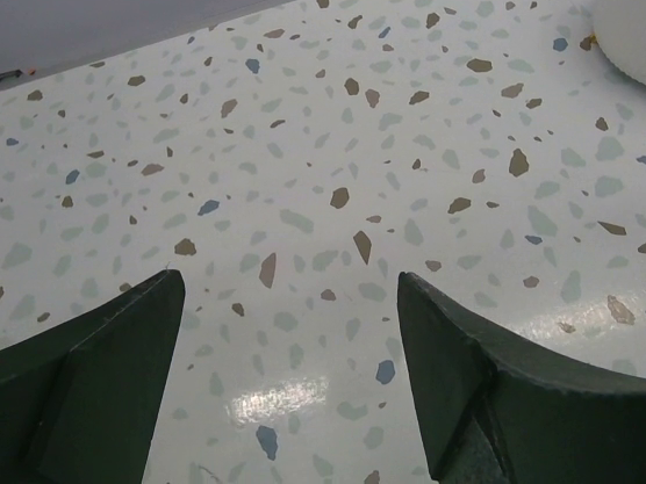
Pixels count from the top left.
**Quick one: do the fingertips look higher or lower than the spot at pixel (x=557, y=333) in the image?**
Higher

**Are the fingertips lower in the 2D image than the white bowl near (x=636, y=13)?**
Yep

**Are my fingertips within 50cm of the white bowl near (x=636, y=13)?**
Yep

